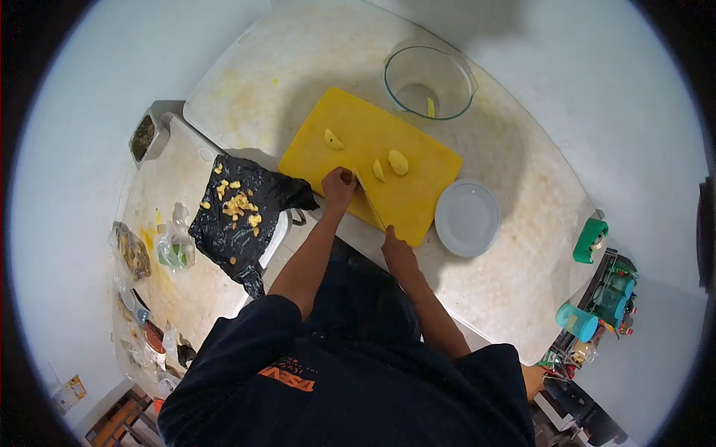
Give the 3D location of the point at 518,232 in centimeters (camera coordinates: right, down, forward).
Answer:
(53.0, -0.4, 65.2)

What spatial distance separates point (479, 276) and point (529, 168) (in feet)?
1.381

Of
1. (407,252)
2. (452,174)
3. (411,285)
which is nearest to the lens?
(411,285)

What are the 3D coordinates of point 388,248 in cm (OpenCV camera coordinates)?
(6.3, 3.7, 56.7)

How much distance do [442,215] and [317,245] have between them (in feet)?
1.220

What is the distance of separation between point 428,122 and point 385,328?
1.847 feet

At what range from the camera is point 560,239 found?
0.654 m

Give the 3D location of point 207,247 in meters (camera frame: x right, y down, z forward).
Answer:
(-0.502, 0.045, 0.618)

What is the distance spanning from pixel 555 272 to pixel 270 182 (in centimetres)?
105.6

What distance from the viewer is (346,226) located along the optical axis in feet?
2.210

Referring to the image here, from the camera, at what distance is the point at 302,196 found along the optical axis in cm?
58.4

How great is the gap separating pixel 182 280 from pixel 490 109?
1239mm

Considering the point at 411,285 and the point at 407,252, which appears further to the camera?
the point at 407,252

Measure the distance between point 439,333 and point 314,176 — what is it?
18.83 inches

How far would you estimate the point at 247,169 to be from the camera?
1.868ft

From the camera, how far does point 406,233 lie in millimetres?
630

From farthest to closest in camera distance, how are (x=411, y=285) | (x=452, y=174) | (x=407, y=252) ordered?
(x=452, y=174), (x=407, y=252), (x=411, y=285)

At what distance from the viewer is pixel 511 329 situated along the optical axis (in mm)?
687

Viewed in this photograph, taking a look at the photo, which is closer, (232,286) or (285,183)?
(285,183)

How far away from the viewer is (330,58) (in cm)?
57.2

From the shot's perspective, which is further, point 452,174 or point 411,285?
point 452,174

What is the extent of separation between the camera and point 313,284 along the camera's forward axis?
370 mm

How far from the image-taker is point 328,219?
46.5 cm
